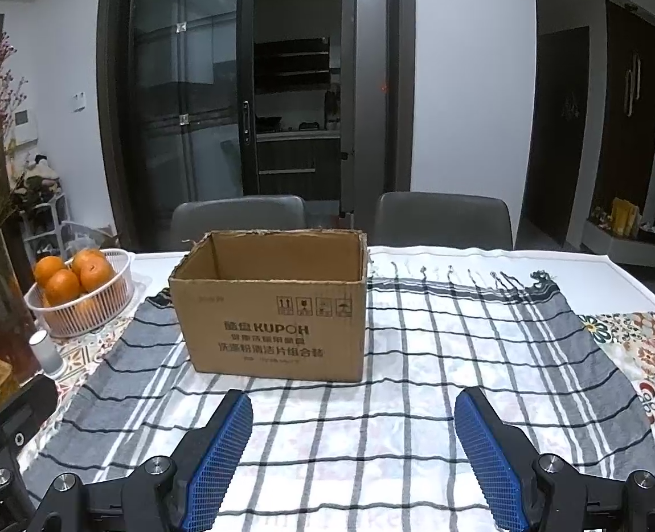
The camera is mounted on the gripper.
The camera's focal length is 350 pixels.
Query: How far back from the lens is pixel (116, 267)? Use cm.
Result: 68.7
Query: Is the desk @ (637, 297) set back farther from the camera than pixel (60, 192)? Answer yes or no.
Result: No
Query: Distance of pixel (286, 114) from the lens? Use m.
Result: 3.498
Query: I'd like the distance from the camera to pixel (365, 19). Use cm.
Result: 143.3
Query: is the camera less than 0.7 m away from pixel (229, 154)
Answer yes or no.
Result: No
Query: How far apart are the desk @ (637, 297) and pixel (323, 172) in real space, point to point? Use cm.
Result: 313.4
